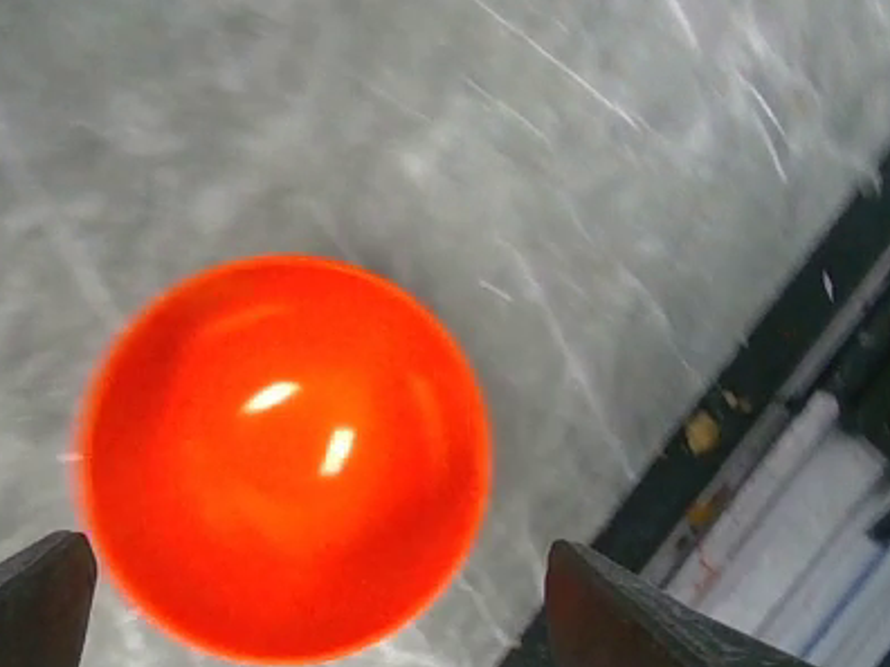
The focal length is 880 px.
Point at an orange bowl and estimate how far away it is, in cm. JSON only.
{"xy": [284, 430], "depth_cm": 27.3}
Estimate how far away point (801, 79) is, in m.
0.306
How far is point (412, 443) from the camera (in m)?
0.266
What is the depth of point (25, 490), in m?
0.286
